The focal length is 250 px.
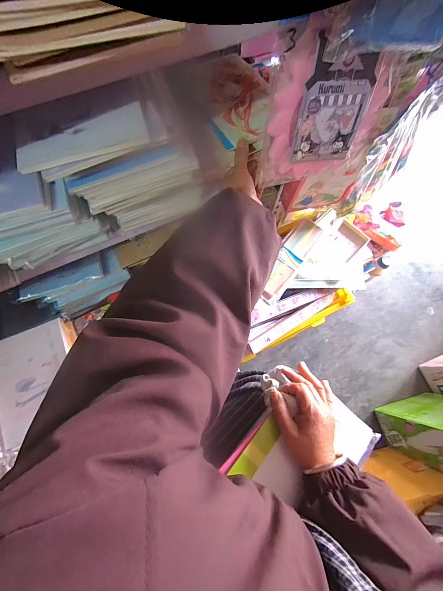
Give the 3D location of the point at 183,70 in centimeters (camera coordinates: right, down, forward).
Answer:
(-5.9, -35.0, 39.7)

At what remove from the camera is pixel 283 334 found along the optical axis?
0.525 meters

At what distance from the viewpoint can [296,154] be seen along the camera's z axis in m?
0.368

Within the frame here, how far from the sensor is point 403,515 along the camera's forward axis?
0.957 feet

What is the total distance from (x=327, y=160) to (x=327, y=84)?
4.12 inches

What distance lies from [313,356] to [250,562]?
2.591 ft

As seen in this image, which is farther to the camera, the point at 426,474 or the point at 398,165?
the point at 426,474

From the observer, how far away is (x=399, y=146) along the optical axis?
48.4 centimetres

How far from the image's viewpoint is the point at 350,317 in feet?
3.052

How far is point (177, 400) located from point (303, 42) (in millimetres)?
398

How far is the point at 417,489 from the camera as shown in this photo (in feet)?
2.000

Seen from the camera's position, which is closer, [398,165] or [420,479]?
[398,165]

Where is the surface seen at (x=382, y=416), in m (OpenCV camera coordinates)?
(0.500, 0.376, 0.790)

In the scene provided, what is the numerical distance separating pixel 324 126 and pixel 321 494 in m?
0.478

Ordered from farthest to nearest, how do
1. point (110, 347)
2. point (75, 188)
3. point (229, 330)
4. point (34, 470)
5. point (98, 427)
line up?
1. point (75, 188)
2. point (229, 330)
3. point (110, 347)
4. point (98, 427)
5. point (34, 470)

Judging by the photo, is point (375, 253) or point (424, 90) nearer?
point (424, 90)

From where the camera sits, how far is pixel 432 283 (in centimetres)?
94.8

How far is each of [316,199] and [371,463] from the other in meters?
0.754

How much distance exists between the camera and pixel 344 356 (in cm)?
89.0

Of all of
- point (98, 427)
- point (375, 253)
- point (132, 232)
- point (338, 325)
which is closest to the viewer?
point (98, 427)

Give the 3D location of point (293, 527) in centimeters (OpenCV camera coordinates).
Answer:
(6.4, 20.6, 22.5)

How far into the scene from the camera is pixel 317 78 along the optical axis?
0.302 meters

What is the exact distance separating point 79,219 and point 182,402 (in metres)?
0.306
